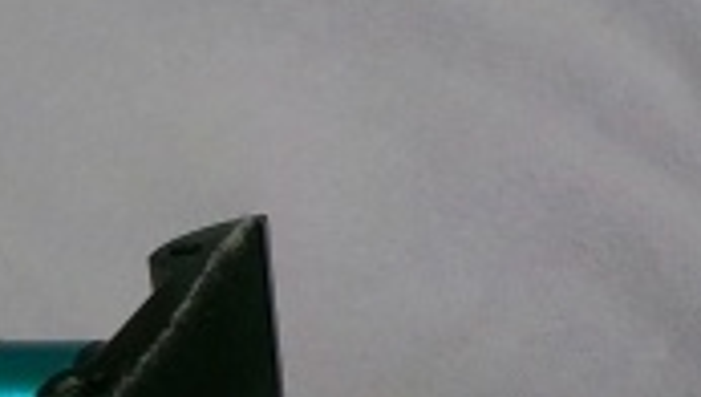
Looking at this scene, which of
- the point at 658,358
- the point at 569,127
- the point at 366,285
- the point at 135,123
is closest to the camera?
the point at 658,358

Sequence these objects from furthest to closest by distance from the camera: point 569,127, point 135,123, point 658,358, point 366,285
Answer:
point 135,123 > point 569,127 > point 366,285 > point 658,358

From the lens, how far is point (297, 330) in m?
0.18

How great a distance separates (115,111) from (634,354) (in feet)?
0.50

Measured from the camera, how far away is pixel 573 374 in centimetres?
16.3

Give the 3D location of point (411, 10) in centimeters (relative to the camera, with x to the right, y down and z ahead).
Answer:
(1.8, -5.4, 25.7)

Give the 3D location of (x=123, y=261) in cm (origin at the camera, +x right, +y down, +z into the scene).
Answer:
(-5.0, 1.4, 20.8)

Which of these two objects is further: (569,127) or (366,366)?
(569,127)

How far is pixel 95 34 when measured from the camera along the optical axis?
277 millimetres

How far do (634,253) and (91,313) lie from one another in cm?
11.7

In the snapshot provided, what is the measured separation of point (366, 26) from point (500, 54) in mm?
42

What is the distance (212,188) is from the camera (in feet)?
0.72

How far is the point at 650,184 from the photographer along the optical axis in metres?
0.19

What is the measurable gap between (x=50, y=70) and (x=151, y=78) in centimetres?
3.2

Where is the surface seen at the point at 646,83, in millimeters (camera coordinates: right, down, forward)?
(76, -30, 218)

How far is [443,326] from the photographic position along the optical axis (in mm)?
178

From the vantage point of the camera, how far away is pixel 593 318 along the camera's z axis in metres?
0.17

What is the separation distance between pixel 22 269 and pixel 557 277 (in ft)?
0.40

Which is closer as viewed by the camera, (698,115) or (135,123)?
(698,115)

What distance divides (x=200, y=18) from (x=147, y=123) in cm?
4.7

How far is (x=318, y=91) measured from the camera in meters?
0.24

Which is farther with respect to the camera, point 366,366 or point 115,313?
point 115,313

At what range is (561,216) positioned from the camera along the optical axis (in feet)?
0.63
